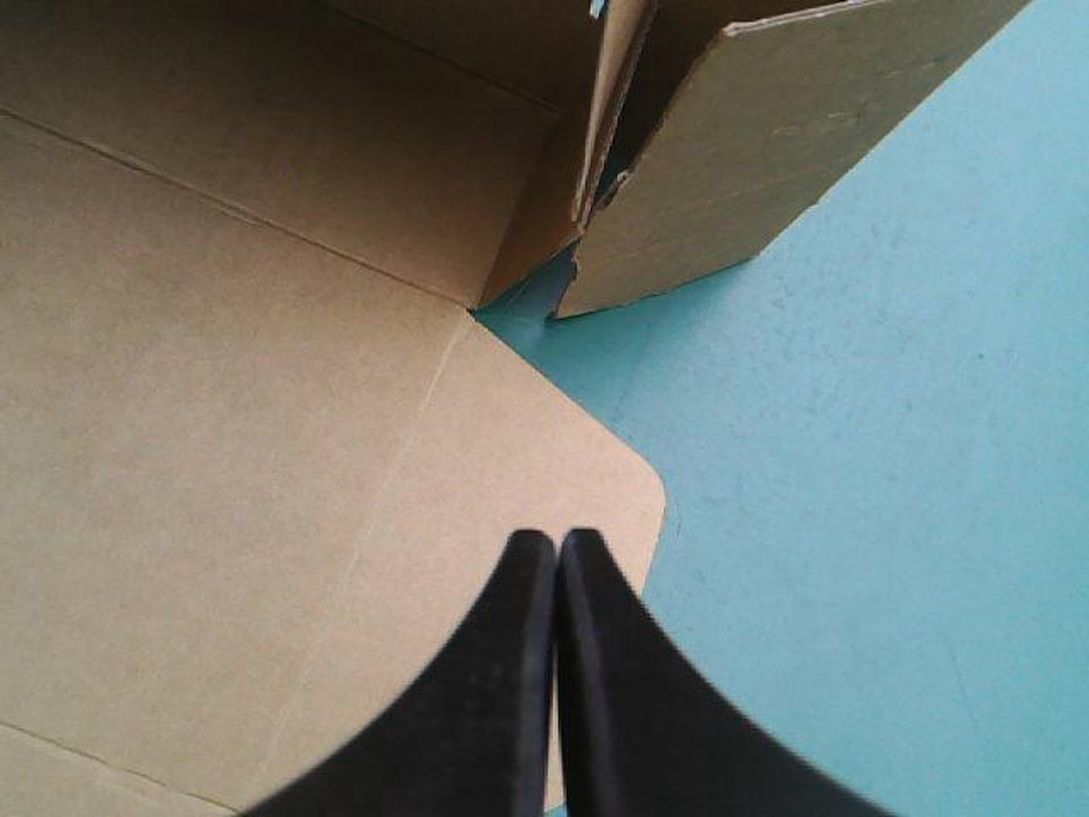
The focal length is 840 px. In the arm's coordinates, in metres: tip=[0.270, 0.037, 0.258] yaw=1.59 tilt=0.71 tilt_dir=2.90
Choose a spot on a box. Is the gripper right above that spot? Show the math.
Box: pixel (274, 455)
Where the gripper would land: (431, 620)
Error right in the image ≈ -0.055 m
Error up in the image ≈ 0.052 m
Image right, in the arm's axes = (cos(yaw), sin(yaw)) = (cos(1.59), sin(1.59)) = (-0.019, 1.000)
Image up, in the arm's axes = (-sin(yaw), cos(yaw)) = (-1.000, -0.019)
Move = error right × image right + error up × image up = -0.055 × (-0.019, 1.000) + 0.052 × (-1.000, -0.019) = (-0.051, -0.056) m
New position = tip + move = (0.270, 0.037) + (-0.051, -0.056) = (0.219, -0.019) m
Length of the move = √((-0.051)² + (-0.056)²) = 0.076 m
Lined up (within 0.02 m)? 0.076 ≥ 0.02, so no
